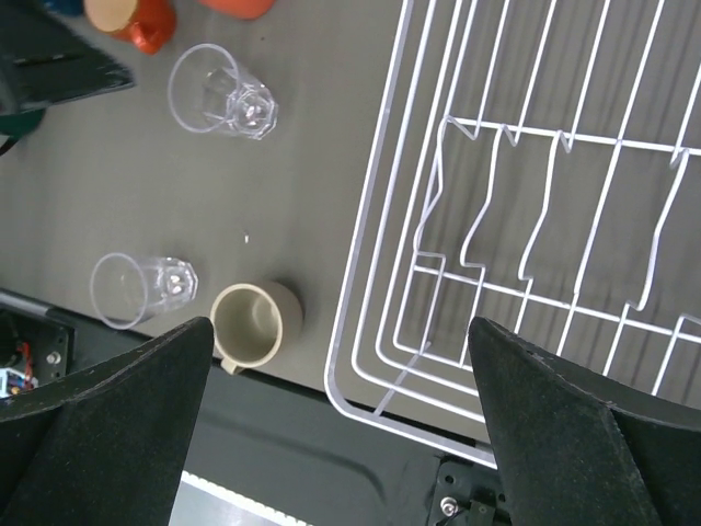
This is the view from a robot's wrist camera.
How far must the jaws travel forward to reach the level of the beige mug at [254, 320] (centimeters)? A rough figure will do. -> 13 centimeters
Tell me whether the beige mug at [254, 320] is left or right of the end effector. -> left
